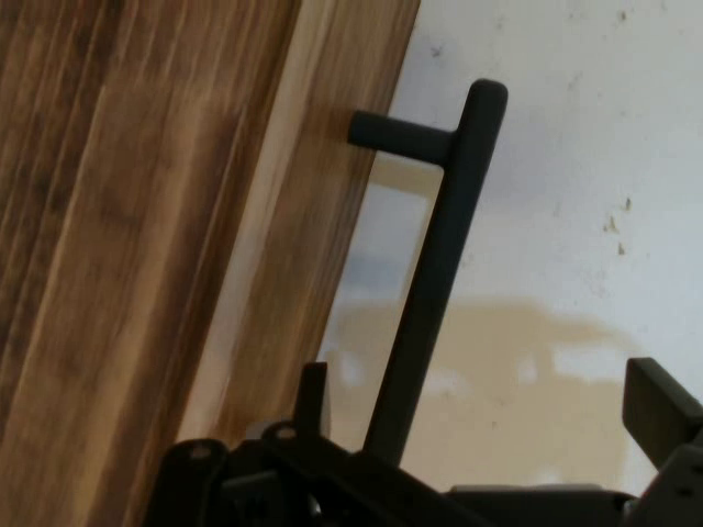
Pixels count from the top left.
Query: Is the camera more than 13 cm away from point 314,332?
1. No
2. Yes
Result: 2. Yes
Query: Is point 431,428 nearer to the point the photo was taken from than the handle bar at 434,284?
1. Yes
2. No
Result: 2. No
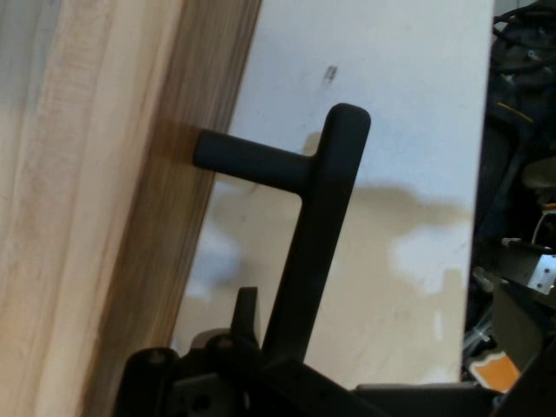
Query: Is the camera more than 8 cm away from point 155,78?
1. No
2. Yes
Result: 2. Yes
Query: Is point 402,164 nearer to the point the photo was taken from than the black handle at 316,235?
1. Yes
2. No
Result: 2. No
